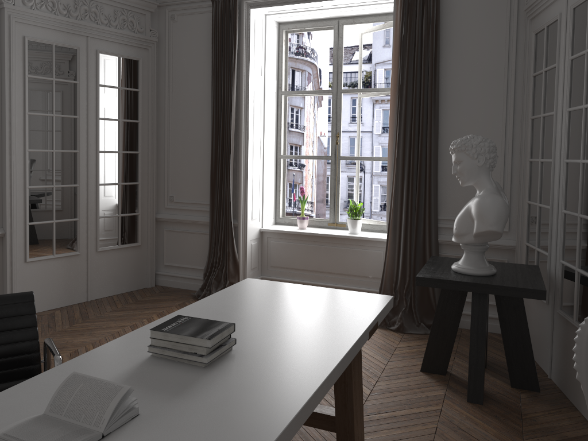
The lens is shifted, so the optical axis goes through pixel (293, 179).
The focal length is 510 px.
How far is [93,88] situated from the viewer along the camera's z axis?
16.6 ft

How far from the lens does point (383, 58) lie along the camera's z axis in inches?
326

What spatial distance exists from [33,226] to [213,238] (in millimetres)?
1716

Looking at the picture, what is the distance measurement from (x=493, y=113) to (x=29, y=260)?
14.2 feet

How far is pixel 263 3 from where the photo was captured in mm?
5151

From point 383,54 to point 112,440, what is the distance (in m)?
7.70

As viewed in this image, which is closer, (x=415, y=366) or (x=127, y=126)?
(x=415, y=366)

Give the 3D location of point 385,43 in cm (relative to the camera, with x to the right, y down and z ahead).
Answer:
(149, -221, 824)

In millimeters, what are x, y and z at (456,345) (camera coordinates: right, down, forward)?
(1309, 1340, 4096)

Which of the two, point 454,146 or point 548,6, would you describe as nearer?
point 454,146

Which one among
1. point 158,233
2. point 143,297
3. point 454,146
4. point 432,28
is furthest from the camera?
point 158,233

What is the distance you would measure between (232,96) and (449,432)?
3.65 m

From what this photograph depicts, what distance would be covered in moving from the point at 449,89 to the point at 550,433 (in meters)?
2.78

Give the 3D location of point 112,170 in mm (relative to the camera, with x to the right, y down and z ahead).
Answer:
(-1881, -94, 5255)

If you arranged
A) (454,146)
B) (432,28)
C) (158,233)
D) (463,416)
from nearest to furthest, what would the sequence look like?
1. (463,416)
2. (454,146)
3. (432,28)
4. (158,233)

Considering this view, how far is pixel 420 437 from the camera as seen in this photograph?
8.98ft

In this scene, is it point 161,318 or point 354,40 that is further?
point 354,40

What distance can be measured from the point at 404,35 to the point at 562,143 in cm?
175

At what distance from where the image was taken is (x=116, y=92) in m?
5.26

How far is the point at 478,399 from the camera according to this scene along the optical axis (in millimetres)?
3124

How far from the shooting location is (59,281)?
4865mm

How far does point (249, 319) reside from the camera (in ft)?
7.68

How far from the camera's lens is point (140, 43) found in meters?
5.42
